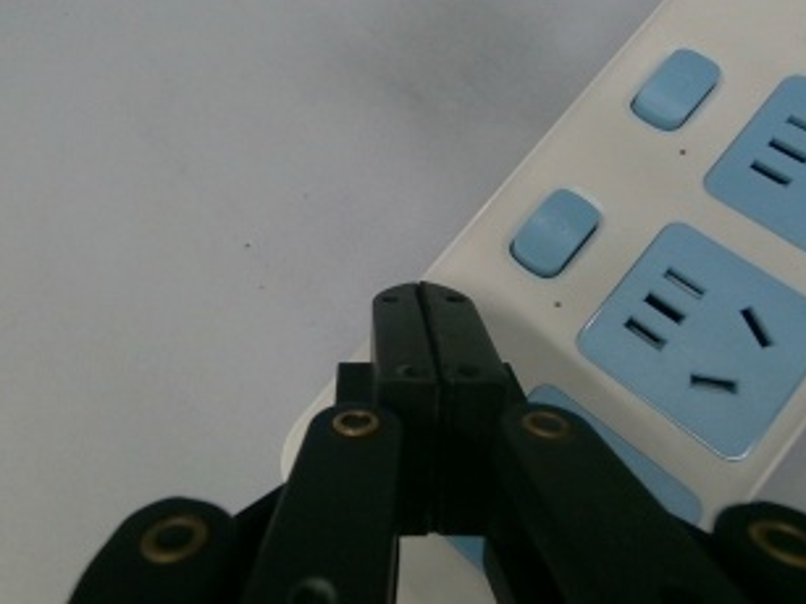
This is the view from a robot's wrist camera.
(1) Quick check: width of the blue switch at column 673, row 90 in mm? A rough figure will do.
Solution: 11mm
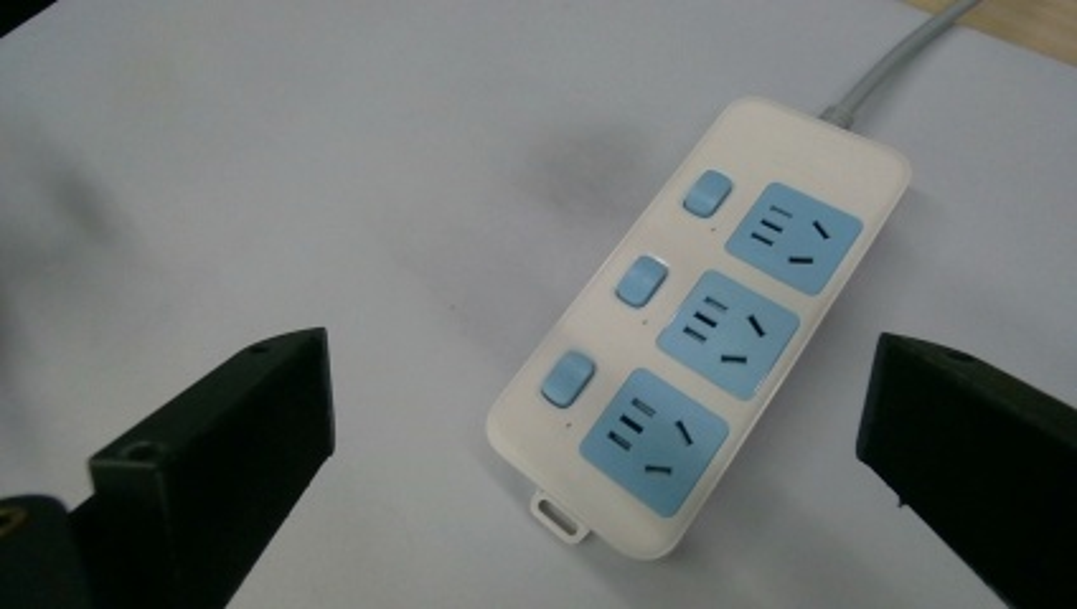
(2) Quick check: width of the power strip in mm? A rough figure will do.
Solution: 69mm
